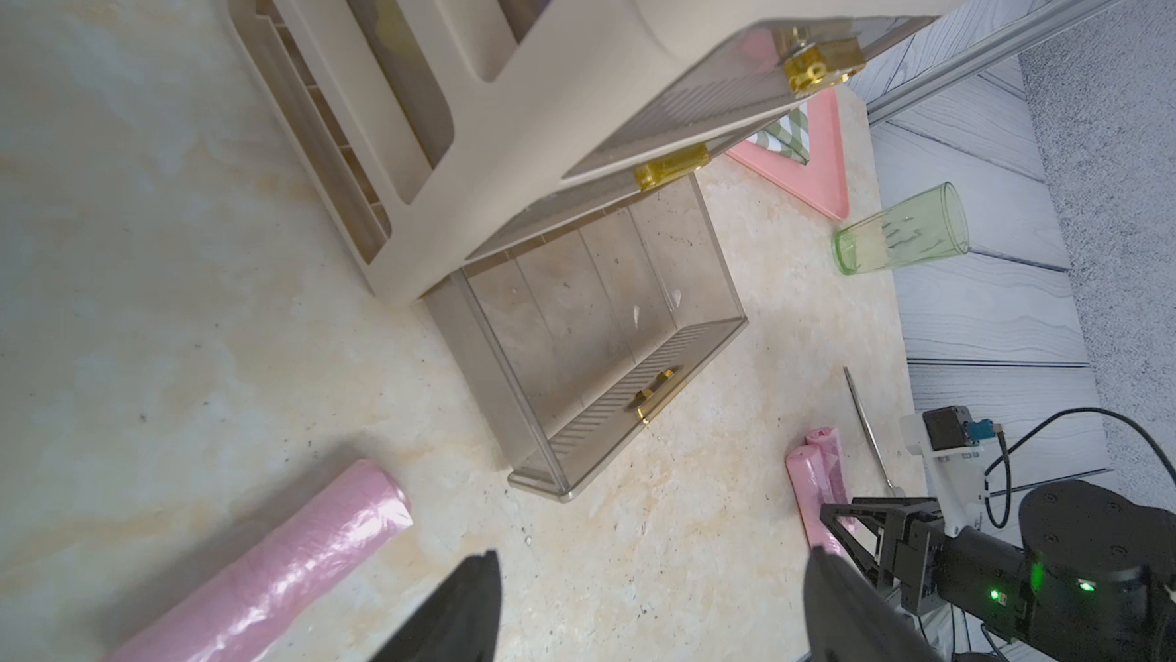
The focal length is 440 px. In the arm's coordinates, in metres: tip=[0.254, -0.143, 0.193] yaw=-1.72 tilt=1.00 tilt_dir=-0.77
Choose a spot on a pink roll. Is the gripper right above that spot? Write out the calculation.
Pink roll: at (208, 641)
Spot straight below the gripper: (416, 505)
Error right in the picture: about -0.064 m
Error up in the picture: about -0.037 m
Picture right, in the arm's axes = (cos(yaw), sin(yaw)) = (cos(-1.72), sin(-1.72)) = (-0.149, -0.989)
Picture up, in the arm's axes = (-sin(yaw), cos(yaw)) = (0.989, -0.149)
Move = error right * picture right + error up * picture up = -0.064 * (-0.149, -0.989) + (-0.037) * (0.989, -0.149) = (-0.027, 0.069) m
Goal = tip + move = (0.254, -0.143) + (-0.027, 0.069) = (0.227, -0.074) m
Distance to move = sqrt((-0.027)^2 + 0.069^2) = 0.074 m
Lined up (within 0.02 m)? 0.074 >= 0.02, so no
